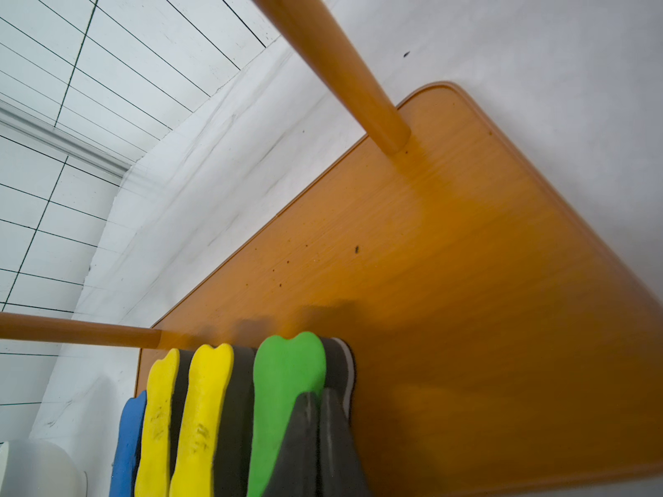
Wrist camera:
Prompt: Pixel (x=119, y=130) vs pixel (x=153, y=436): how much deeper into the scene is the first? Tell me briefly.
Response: 35.9 centimetres, approximately.

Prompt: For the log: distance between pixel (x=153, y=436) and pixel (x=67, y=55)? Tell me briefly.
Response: Somewhere around 49.5 centimetres.

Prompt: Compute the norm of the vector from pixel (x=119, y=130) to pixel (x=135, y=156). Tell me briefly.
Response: Just about 7.6 centimetres.

